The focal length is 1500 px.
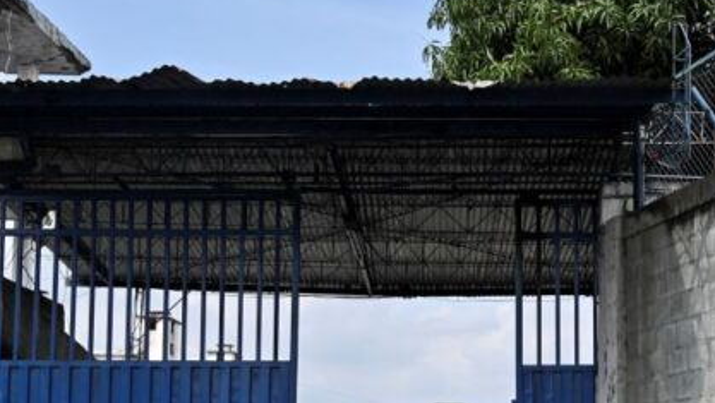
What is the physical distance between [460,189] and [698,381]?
4.38 m

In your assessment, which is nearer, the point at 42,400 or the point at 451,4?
the point at 42,400

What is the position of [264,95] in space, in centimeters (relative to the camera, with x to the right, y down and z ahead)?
(-78, -89, 1266)

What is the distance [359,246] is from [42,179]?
16.4 feet

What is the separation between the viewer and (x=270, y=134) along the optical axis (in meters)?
13.5

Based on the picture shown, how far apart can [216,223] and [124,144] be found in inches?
132

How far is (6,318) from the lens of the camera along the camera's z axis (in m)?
15.5

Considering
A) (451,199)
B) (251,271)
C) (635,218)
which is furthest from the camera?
(251,271)

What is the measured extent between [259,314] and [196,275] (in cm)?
642

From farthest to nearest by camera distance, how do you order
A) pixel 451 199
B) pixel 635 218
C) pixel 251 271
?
1. pixel 251 271
2. pixel 451 199
3. pixel 635 218

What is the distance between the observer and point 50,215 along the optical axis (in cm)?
1696

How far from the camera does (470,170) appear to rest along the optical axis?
1530cm

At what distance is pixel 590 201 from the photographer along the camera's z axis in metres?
15.0

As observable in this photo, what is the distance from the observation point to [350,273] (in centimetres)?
2121

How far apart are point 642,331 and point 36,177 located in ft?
20.2

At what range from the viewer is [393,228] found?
18.0 m

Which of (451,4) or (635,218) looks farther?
(451,4)

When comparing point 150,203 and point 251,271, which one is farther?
point 251,271

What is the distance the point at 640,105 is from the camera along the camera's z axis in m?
12.5

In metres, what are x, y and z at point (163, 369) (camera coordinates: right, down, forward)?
(-1.89, 1.64, 14.61)

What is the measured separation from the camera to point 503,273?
2075 centimetres

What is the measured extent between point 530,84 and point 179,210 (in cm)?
607

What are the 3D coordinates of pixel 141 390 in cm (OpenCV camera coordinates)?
(-210, 183, 1458)
